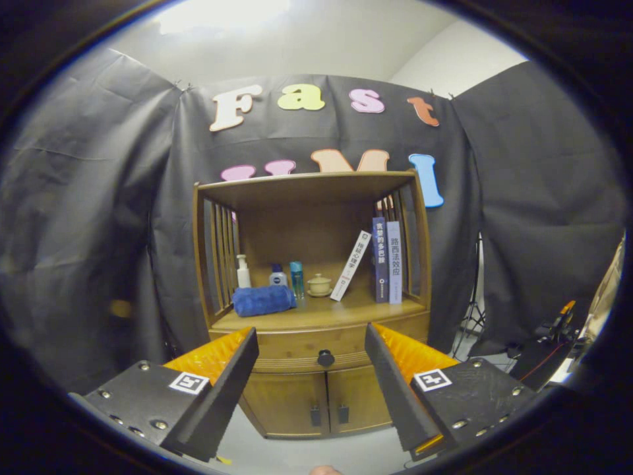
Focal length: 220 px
The range from the camera to pixel x=329, y=157 is 848 mm.
The range from the camera to pixel x=418, y=169 is 922 mm.
The range from the camera to pixel x=464, y=196 is 950 mm.
The range from the camera to pixel x=296, y=84 is 865 mm.
The range from the camera to pixel x=417, y=189 is 502 mm.
The range from the camera to pixel x=340, y=404 is 426 mm.
From the viewpoint of this photo, pixel x=297, y=209 is 822 mm away.
The direct distance between pixel x=417, y=189 and pixel x=418, y=169 works out to 537 mm.
